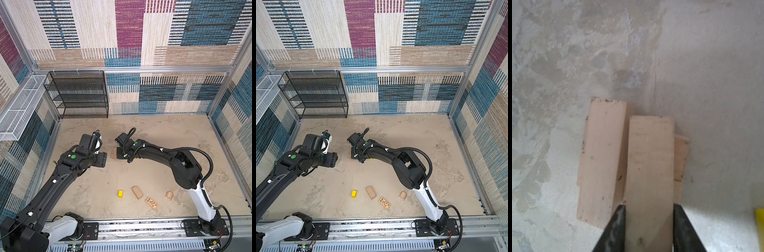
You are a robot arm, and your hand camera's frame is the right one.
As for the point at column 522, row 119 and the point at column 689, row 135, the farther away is the point at column 522, row 119.
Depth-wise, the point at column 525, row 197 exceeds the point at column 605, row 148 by 0.067 metres.
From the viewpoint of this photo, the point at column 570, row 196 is 0.154 metres away.
